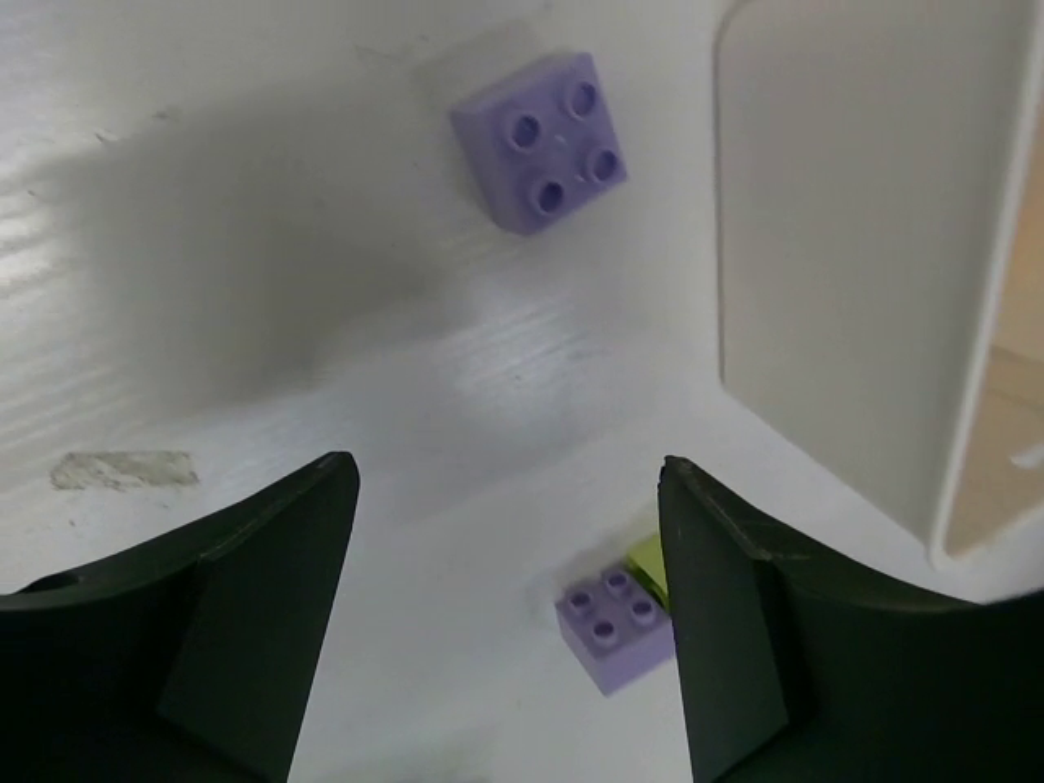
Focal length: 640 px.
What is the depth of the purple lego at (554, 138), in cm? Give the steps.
True size: about 3.5 cm
Endpoints: (473, 174), (608, 116)
Apparent size = sqrt((608 - 473)^2 + (174 - 116)^2) = 147 px
Depth = focal length * true size / apparent size = 640 * 3.5 / 147 = 15.2 cm
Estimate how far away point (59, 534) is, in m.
0.153
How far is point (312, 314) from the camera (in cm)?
15.9
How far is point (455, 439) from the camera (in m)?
0.192
